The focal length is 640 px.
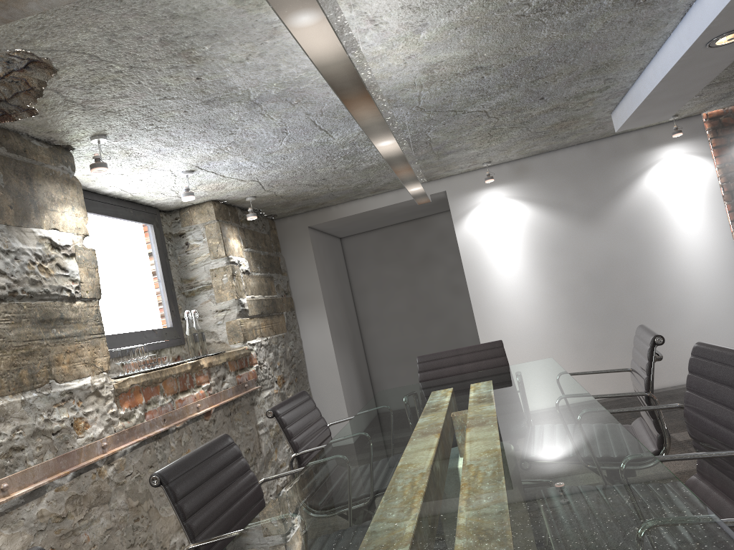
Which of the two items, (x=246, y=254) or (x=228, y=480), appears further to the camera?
(x=246, y=254)

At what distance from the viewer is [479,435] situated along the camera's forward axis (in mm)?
1850

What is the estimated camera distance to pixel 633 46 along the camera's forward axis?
318 centimetres

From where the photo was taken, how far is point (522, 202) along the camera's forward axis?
18.0 ft

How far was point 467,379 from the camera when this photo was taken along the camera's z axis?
3067mm

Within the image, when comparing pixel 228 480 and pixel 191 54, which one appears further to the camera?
pixel 191 54

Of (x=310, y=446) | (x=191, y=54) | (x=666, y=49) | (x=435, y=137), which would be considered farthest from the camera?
(x=435, y=137)

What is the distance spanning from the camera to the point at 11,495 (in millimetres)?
2089

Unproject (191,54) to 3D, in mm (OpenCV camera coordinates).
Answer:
(-620, -780, 2248)

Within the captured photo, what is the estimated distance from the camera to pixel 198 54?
2.26m

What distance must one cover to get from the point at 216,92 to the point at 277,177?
5.54ft

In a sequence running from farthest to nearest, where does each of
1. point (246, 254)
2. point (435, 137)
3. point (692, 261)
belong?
point (692, 261), point (246, 254), point (435, 137)

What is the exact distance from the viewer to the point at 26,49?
198 cm

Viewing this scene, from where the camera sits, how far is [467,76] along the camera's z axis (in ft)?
10.2

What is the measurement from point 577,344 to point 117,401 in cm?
386

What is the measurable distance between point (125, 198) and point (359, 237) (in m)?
3.44

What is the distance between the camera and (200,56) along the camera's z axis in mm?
2276

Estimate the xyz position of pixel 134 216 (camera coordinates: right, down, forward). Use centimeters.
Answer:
(-150, -38, 409)

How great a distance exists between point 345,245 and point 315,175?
270 cm

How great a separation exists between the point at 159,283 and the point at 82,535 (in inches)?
82.4

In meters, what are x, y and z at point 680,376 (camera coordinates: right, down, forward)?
(2.58, 0.84, 5.24)

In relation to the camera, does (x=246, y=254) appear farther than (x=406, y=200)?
No

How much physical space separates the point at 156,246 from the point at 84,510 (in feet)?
7.10
